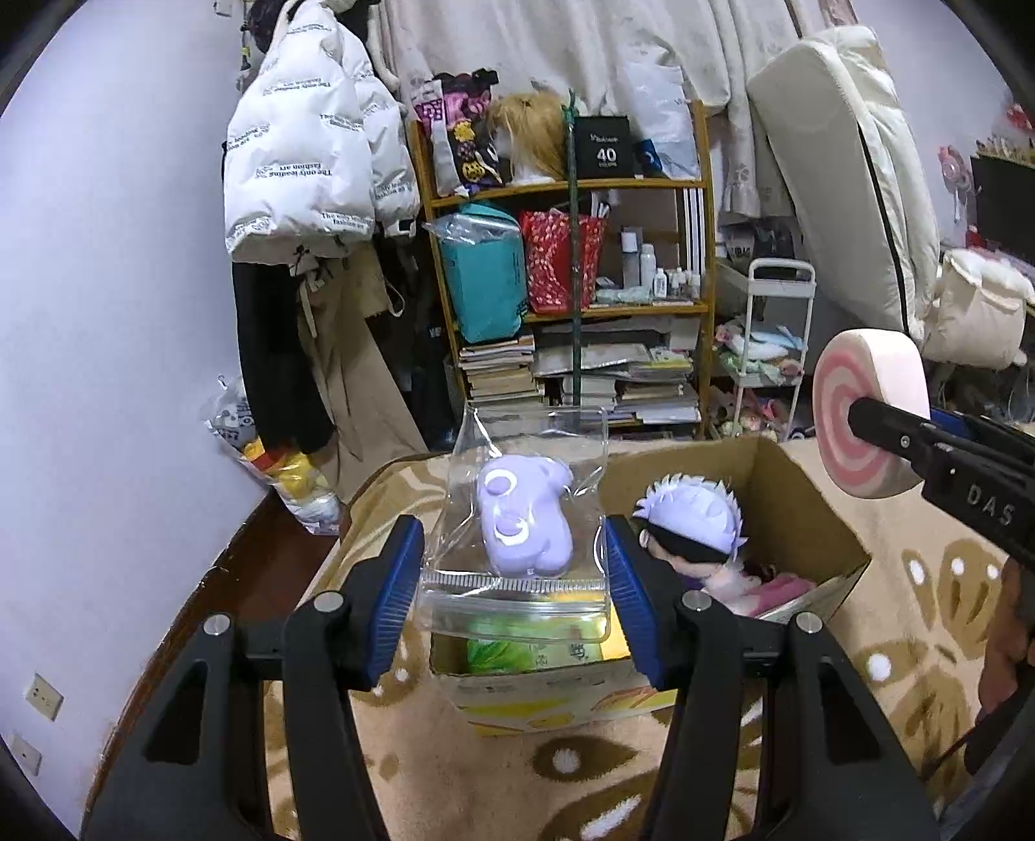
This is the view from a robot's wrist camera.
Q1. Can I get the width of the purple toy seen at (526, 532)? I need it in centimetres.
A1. 2.4 cm

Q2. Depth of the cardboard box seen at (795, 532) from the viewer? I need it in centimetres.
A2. 22.2 cm

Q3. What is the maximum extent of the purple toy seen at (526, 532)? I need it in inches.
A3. 1.4 in

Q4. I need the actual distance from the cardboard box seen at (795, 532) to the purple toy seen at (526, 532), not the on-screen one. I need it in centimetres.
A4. 23.3 cm

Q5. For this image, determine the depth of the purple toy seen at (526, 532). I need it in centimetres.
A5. 10.8 cm

